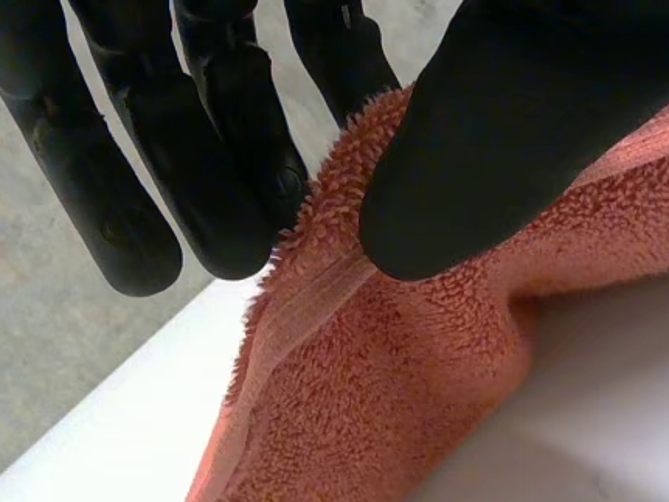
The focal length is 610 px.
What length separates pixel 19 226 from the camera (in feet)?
1.885

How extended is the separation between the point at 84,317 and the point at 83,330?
13mm

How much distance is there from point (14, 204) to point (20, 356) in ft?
0.495

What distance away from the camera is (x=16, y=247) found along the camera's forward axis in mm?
575

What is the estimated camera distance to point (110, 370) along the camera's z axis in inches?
24.23

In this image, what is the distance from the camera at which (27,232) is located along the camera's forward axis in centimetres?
57.7

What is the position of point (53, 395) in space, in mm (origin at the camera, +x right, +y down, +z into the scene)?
(-287, 147, 599)

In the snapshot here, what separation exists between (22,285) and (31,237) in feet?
0.159

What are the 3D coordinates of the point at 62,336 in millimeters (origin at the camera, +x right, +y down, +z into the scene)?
(-275, 86, 597)

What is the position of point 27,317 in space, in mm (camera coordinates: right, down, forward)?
(-305, 66, 584)

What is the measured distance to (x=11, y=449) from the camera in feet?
1.926

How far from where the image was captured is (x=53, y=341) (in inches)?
23.42

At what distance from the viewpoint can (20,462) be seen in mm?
574

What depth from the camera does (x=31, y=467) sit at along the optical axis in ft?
1.751

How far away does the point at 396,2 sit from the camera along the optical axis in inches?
27.35

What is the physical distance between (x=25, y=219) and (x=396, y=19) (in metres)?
0.449
